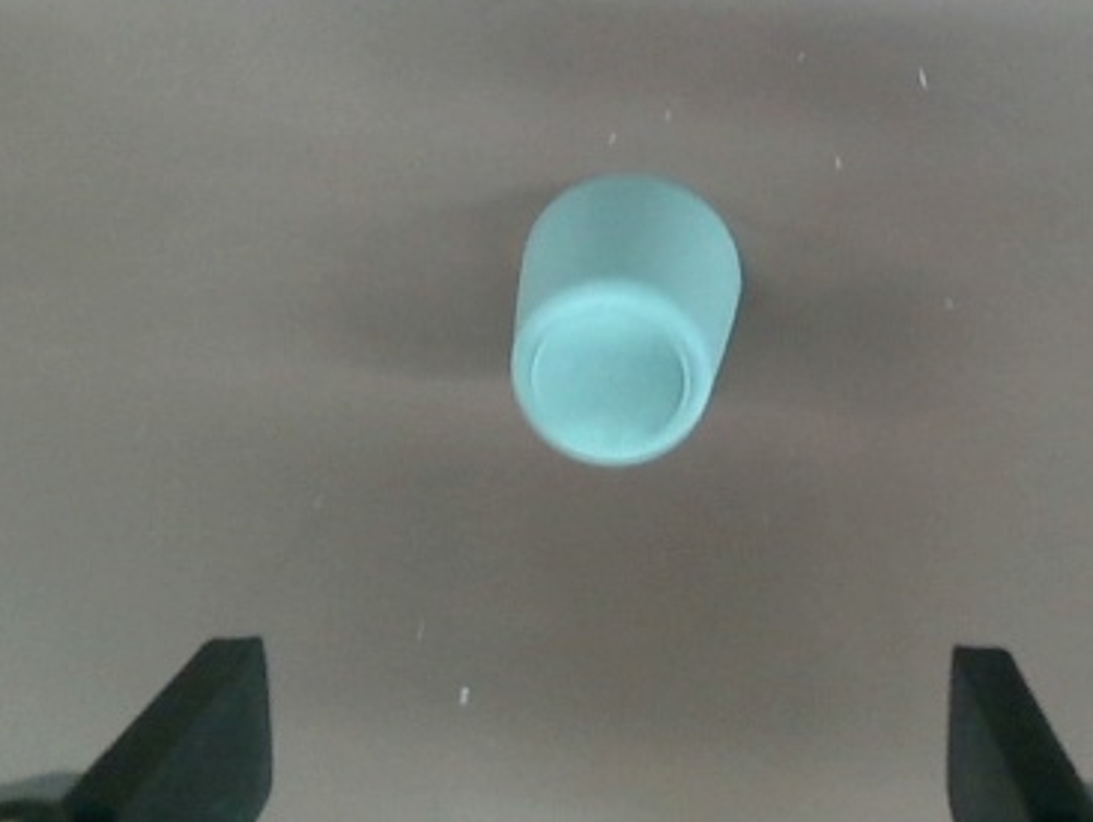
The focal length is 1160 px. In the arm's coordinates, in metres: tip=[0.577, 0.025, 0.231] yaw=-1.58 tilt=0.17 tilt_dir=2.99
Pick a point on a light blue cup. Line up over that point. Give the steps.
Light blue cup: at (634, 270)
Going straight down, the gripper lands at: (666, 298)
Error right in the image ≈ -0.009 m
Error up in the image ≈ 0.005 m
Image right, in the arm's axes = (cos(yaw), sin(yaw)) = (cos(-1.58), sin(-1.58)) = (-0.009, -1.000)
Image up, in the arm's axes = (-sin(yaw), cos(yaw)) = (1.000, -0.009)
Move = error right · image right + error up · image up = -0.009 · (-0.009, -1.000) + 0.005 · (1.000, -0.009) = (0.005, 0.009) m
Goal = tip + move = (0.577, 0.025) + (0.005, 0.009) = (0.582, 0.034) m
Length of the move = √(0.005² + 0.009²) = 0.010 m
Lined up before moving (within 0.02 m)? 0.010 < 0.02, so yes
